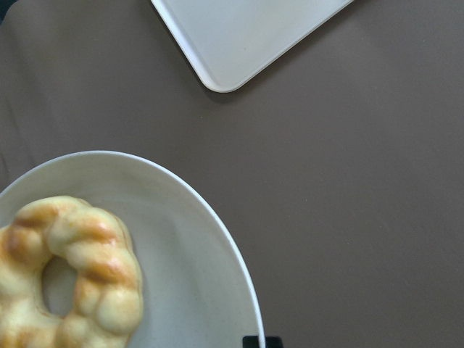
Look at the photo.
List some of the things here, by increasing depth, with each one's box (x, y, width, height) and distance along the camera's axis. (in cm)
1. braided bread ring: [0, 196, 143, 152], 16.4 cm
2. white plastic tray: [152, 0, 201, 92], 40.0 cm

